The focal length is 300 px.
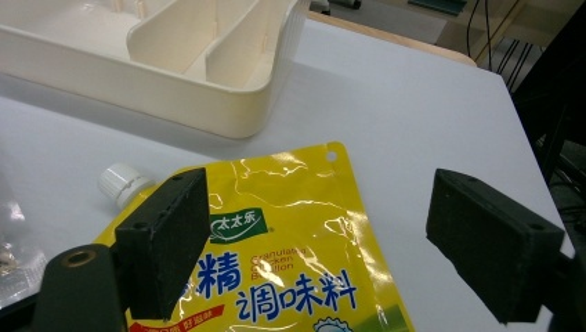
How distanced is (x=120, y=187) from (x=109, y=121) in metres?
0.081

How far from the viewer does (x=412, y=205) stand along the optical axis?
202 millimetres

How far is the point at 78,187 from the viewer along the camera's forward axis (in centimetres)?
17.1

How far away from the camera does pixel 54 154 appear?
0.183m

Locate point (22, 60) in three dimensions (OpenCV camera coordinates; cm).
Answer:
(-17.3, -6.8, 19.2)

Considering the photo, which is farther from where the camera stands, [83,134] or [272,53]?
[272,53]

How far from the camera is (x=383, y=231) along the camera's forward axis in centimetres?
18.5

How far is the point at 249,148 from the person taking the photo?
0.212 meters

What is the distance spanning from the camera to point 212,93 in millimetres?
174

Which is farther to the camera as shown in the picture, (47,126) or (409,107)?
(409,107)

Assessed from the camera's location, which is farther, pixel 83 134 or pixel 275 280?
pixel 83 134

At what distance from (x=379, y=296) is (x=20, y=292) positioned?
0.546 feet

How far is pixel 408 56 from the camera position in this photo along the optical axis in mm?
339

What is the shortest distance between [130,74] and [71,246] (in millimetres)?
100

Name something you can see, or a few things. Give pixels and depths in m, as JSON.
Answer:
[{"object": "shiny yellow pouch", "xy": [290, 263], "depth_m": 0.153}]

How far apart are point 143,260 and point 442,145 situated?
24.5cm

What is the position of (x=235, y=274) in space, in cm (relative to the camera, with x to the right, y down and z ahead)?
(-2.8, 5.3, 14.7)

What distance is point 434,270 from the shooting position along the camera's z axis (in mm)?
173
